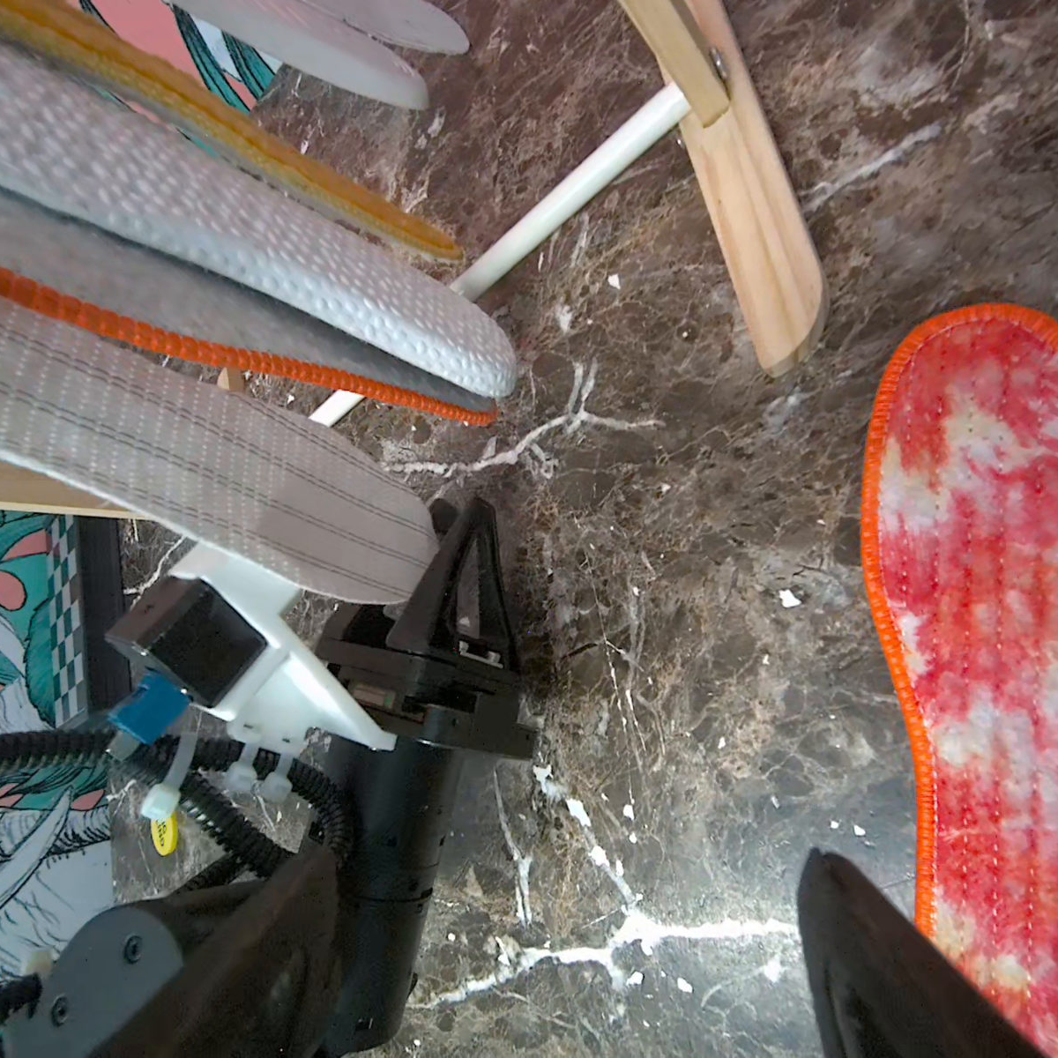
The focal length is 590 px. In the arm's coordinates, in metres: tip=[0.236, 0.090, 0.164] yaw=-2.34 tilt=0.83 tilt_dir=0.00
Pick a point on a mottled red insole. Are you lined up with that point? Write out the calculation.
Mottled red insole: pixel (1017, 553)
Where the gripper would land if lowered straight down: (820, 725)
Gap right in the image ≈ 0.061 m
Gap up in the image ≈ 0.056 m
Image right, in the arm's axes = (cos(yaw), sin(yaw)) = (cos(-2.34), sin(-2.34)) = (-0.696, -0.718)
Image up, in the arm's axes = (-sin(yaw), cos(yaw)) = (0.718, -0.696)
Move = gap right · image right + gap up · image up = 0.061 · (-0.696, -0.718) + 0.056 · (0.718, -0.696) = (-0.002, -0.083) m
Target = tip + move = (0.236, 0.090) + (-0.002, -0.083) = (0.234, 0.007) m
Distance to move = √((-0.002)² + (-0.083)²) = 0.083 m
Lined up (within 0.02 m)? 0.083 ≥ 0.02, so no
